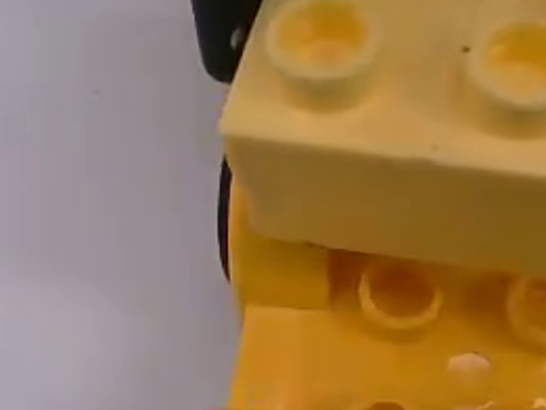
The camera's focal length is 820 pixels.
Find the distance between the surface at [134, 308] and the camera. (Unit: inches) 4.7 in.
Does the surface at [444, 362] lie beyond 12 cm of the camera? Nope.
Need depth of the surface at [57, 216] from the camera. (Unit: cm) 12.8 cm.
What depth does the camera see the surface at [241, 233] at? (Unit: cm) 9.3 cm.
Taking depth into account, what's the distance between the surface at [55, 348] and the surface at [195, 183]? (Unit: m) 0.030 m.
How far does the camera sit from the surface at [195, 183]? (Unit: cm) 12.7 cm.
